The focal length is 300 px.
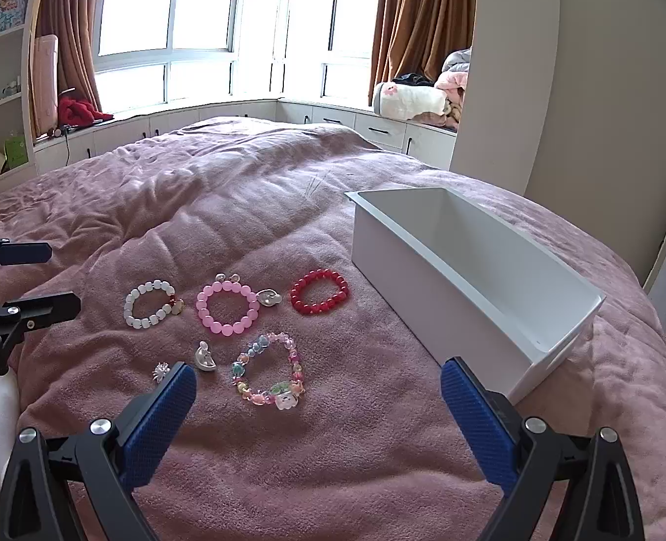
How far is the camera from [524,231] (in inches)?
21.17

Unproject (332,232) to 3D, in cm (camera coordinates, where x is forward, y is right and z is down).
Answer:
(45.7, -0.1, -5.8)

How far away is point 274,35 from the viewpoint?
2.352 metres

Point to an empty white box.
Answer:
[477,292]

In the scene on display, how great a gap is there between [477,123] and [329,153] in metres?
0.820

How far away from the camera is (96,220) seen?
37.5 cm

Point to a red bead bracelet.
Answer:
(320, 292)

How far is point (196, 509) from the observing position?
151 mm

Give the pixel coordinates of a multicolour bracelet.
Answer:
(268, 375)

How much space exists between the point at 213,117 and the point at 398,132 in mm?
1191

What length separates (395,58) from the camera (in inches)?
69.41

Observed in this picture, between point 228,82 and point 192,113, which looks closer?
point 192,113

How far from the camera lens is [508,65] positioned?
0.904 metres

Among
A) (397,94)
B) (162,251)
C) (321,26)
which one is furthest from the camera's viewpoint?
(321,26)

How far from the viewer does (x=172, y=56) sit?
1668mm

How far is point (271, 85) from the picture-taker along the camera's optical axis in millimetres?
2675

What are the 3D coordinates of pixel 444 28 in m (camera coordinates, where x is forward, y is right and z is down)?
(1.503, 0.803, -1.696)

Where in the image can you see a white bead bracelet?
(151, 310)

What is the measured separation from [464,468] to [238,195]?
0.489 m

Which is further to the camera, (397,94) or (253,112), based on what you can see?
(253,112)

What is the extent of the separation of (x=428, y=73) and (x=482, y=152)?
0.998m

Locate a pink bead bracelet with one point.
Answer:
(227, 310)
